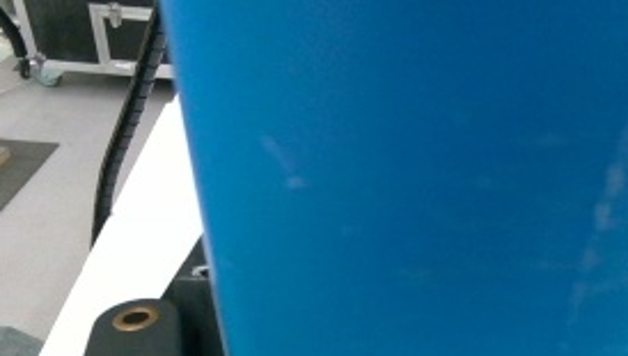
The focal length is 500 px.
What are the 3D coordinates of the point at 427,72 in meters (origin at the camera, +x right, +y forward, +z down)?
(0.009, 0.040, -0.009)

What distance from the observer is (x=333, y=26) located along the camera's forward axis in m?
0.040

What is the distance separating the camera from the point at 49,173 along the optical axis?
1.598m

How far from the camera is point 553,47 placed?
38 millimetres

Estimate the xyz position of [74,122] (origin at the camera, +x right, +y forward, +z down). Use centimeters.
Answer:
(-88.1, 188.3, -20.2)

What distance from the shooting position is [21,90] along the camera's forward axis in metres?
2.072

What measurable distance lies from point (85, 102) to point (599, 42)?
2197mm

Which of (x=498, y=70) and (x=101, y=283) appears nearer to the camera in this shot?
(x=498, y=70)

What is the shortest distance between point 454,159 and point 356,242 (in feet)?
0.041

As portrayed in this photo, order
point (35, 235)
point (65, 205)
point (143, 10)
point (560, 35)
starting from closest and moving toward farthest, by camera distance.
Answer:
point (560, 35) → point (35, 235) → point (65, 205) → point (143, 10)

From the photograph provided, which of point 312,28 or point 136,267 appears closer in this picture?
point 312,28

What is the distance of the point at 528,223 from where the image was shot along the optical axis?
4.5 centimetres

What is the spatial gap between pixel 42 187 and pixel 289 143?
170.8 cm

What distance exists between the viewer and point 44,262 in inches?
50.29

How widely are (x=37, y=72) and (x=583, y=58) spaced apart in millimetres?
2343

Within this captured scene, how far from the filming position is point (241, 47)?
1.68 inches

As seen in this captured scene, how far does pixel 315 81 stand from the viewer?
42mm

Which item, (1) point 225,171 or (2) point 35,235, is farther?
(2) point 35,235

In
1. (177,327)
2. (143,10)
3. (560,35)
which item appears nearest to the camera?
(560,35)

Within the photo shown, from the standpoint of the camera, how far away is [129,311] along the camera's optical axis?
0.085 m

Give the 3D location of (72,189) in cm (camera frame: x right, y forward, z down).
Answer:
(-72.9, 153.6, 3.6)

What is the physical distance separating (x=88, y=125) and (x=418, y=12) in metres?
2.017
